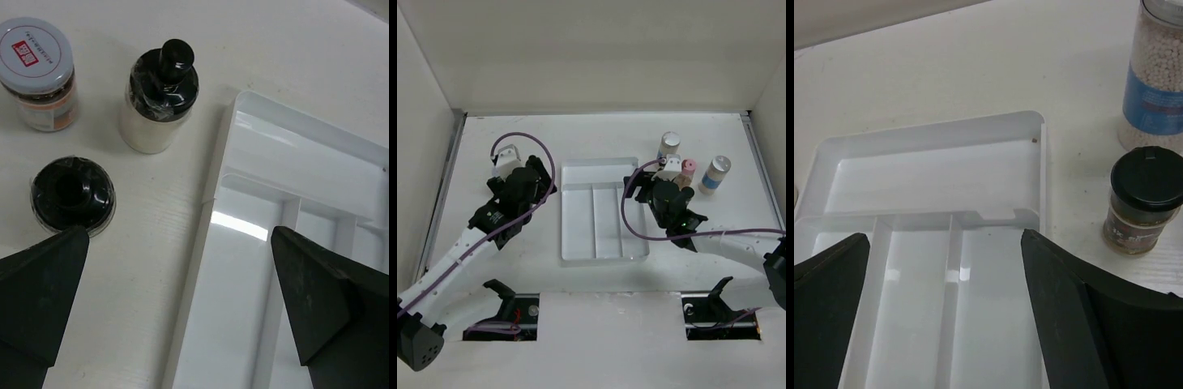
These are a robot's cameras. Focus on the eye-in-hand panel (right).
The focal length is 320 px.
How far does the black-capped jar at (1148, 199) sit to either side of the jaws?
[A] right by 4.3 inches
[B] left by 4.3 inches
A
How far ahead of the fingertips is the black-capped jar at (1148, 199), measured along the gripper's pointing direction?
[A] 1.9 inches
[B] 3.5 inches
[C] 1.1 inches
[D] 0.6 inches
C
